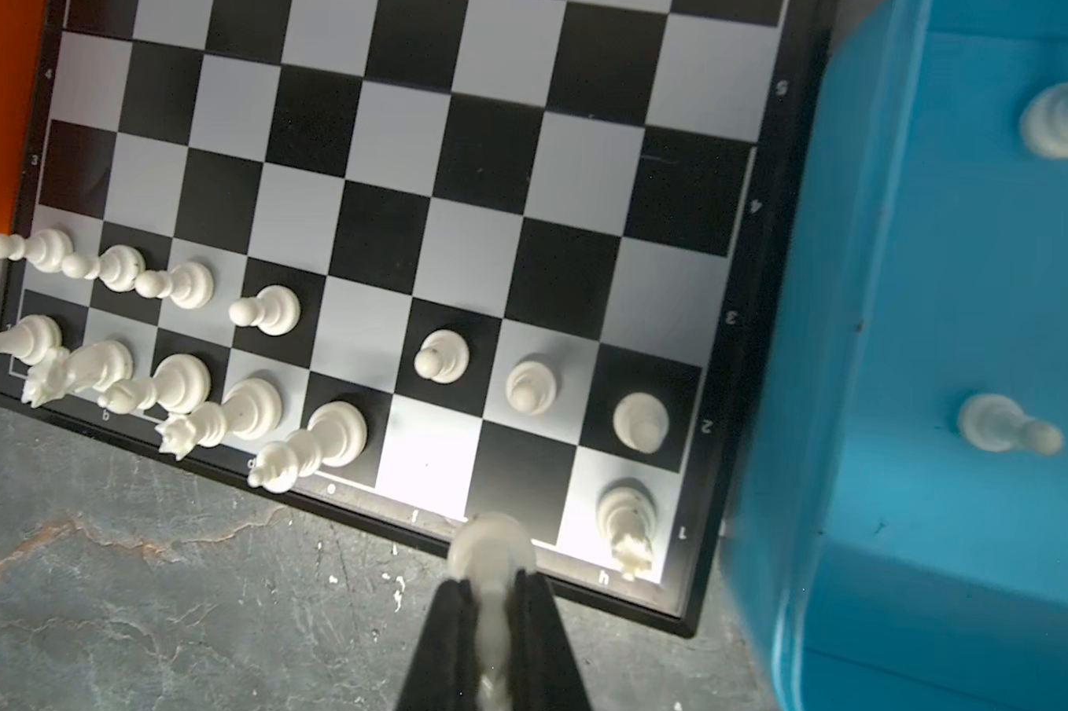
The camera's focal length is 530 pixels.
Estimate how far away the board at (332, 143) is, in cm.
19.1
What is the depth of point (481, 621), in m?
0.084
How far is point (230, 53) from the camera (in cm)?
19.0
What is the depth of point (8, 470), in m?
0.231
